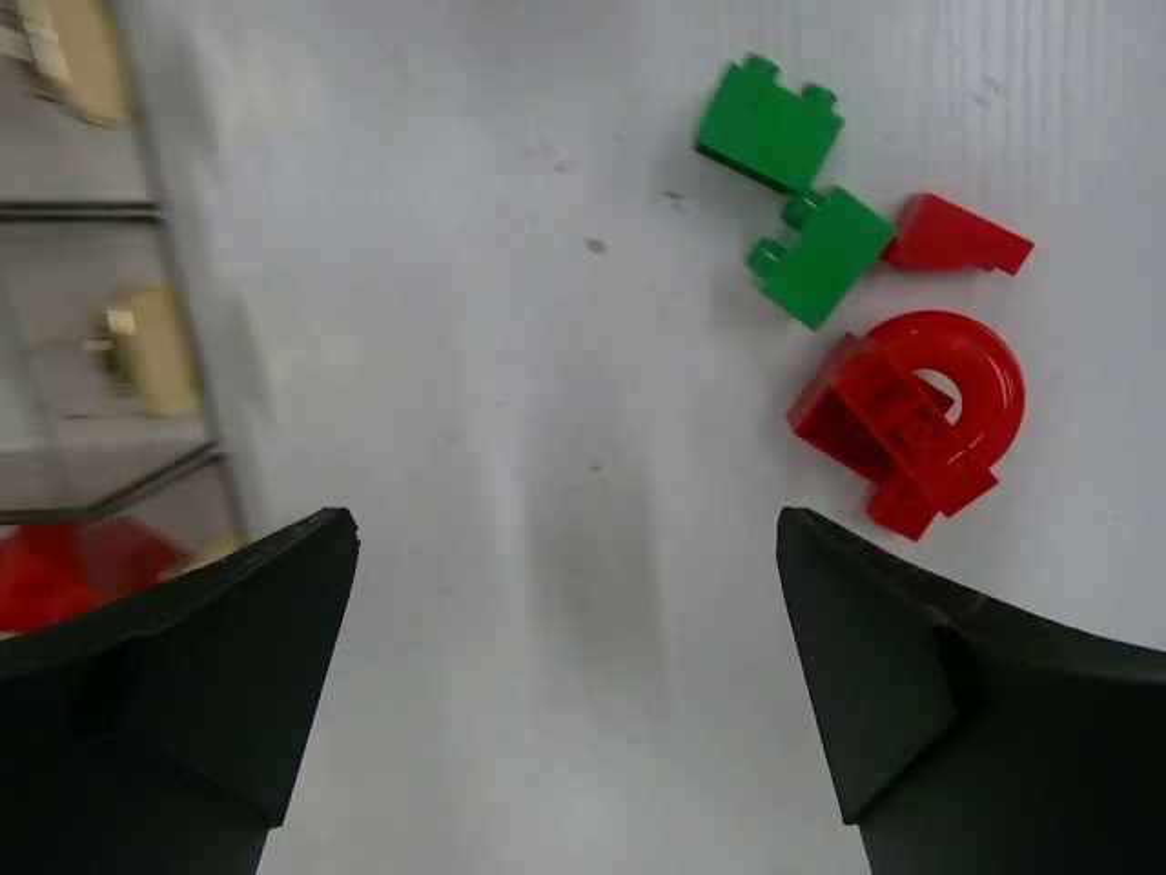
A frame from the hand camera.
- The green brick located at (767,132) — depth?
- Roughly 172 millimeters
- Roughly how long would you say the green brick located at (767,132) is?
- Roughly 31 millimeters
